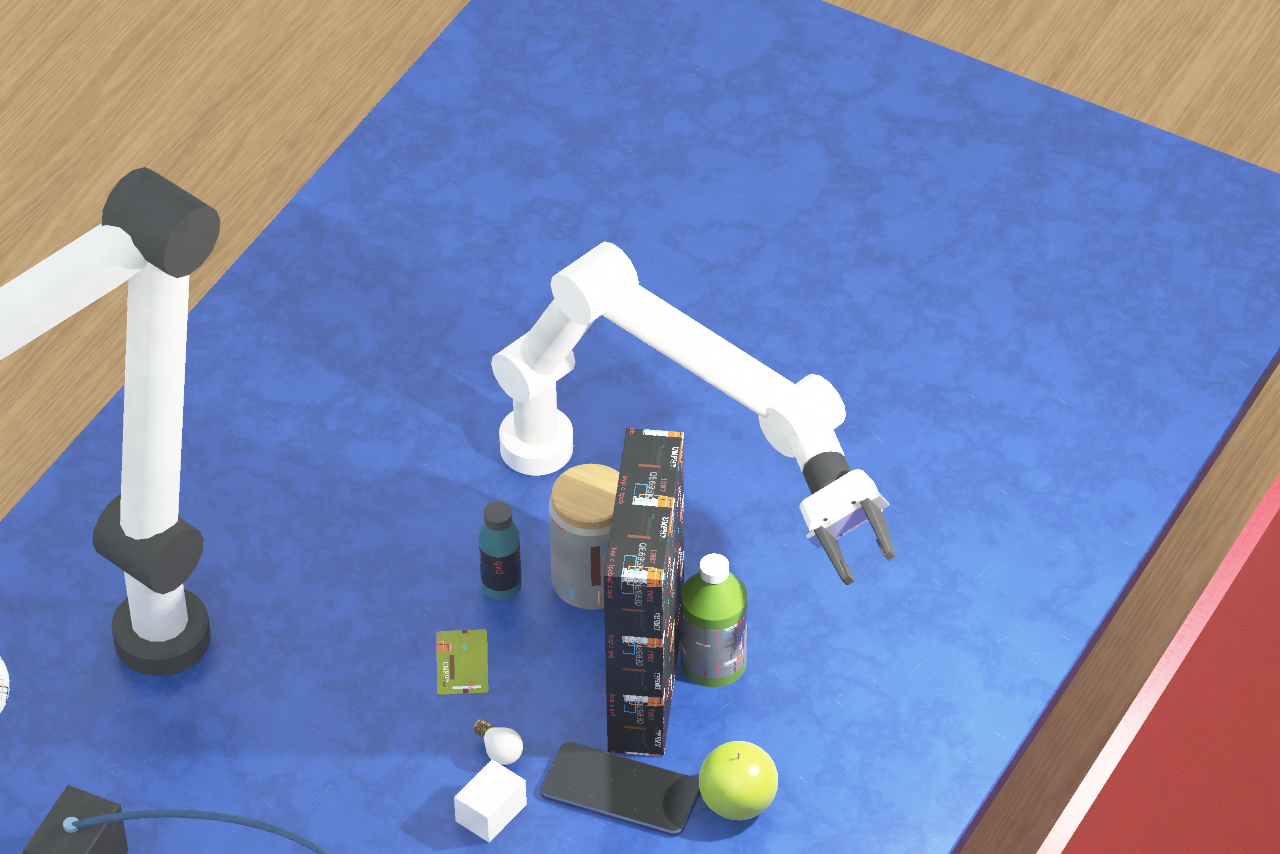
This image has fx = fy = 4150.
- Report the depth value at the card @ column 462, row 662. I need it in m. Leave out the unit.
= 4.40
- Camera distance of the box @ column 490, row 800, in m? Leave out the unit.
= 4.23
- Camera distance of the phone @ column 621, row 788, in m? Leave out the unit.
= 4.28
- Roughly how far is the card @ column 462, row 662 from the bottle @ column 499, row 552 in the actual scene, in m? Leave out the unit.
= 0.12
